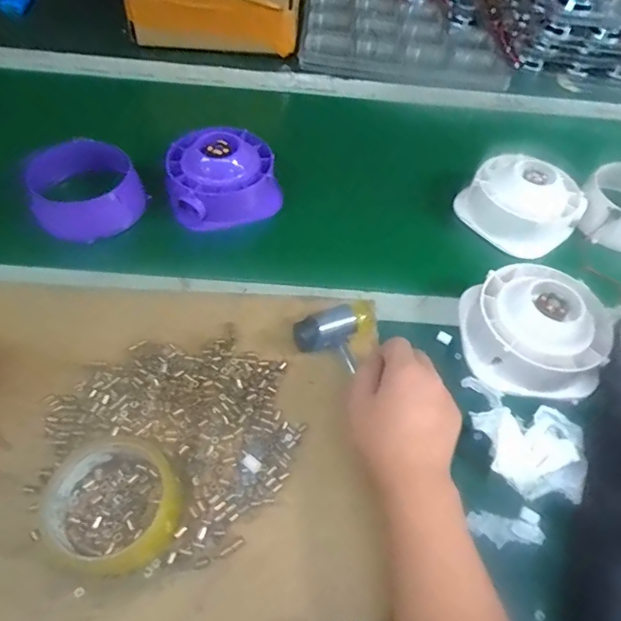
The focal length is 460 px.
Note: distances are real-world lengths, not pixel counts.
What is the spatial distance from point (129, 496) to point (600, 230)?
0.61 metres

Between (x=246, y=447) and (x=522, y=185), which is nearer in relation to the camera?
(x=246, y=447)

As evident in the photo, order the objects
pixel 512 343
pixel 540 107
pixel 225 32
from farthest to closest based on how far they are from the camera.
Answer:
pixel 225 32 > pixel 540 107 > pixel 512 343

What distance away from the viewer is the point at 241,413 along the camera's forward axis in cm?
41.8

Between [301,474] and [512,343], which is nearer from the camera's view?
[301,474]

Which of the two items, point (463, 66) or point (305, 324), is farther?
point (463, 66)

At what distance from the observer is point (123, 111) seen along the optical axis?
0.91 meters

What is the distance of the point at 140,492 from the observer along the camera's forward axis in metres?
0.37

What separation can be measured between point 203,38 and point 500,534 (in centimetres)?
90.6

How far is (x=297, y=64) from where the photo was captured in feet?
2.59

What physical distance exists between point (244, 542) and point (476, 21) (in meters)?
0.97

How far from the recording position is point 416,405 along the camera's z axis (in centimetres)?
36.7

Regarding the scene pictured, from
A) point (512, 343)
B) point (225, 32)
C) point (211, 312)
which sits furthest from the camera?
point (225, 32)

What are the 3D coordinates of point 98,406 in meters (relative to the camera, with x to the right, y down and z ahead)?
(-0.190, 0.086, 0.415)

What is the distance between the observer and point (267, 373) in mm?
443

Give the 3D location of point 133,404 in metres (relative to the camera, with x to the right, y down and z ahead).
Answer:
(-0.159, 0.084, 0.416)

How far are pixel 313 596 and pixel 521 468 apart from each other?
0.661 ft

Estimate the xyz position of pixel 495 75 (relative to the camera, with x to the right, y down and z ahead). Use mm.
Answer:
(321, -407, 806)

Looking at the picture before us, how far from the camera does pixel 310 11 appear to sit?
86.9cm

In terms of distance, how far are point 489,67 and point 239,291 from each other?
0.64 meters

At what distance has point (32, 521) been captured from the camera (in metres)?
0.36

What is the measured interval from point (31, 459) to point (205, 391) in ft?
0.50

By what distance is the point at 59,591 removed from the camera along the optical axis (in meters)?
0.34
